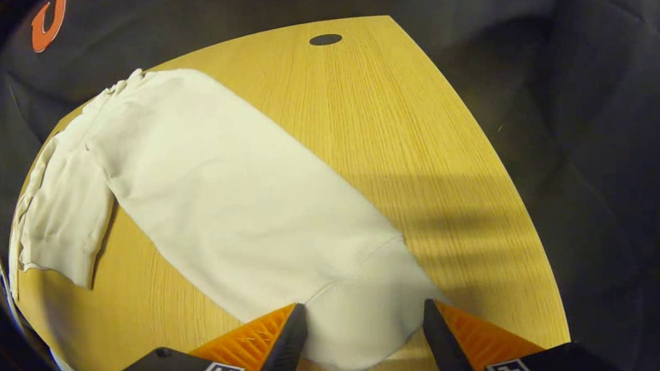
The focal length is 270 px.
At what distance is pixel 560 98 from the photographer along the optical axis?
0.343 metres

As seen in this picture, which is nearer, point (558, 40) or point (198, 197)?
point (198, 197)

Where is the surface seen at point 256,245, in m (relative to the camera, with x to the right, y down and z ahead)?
(-0.051, 0.046, 0.174)

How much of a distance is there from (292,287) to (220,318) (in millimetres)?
61

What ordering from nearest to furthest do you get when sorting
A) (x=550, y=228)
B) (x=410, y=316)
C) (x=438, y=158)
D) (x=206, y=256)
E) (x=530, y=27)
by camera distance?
(x=410, y=316) < (x=206, y=256) < (x=438, y=158) < (x=530, y=27) < (x=550, y=228)

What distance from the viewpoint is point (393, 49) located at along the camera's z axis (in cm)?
33.3

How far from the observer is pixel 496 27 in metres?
0.363

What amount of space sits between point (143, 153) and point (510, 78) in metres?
0.700

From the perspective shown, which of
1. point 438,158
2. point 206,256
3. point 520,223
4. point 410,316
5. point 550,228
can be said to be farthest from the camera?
point 550,228

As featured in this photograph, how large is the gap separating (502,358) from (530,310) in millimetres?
81

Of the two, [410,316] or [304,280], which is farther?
[304,280]

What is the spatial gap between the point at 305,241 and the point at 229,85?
0.294 metres

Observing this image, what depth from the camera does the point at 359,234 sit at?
0.165 metres

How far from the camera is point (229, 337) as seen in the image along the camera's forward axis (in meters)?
0.098

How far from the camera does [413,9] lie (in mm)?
405

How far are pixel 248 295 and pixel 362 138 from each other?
0.551ft

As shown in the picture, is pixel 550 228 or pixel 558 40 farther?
pixel 550 228

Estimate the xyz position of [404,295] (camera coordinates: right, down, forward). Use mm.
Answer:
(42, 73, 138)

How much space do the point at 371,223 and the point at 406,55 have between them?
0.942 ft

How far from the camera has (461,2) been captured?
13.82 inches

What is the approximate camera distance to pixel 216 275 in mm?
165

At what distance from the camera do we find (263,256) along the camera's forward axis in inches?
6.63

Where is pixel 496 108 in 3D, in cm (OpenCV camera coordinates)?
(41.3, -22.6, 54.9)
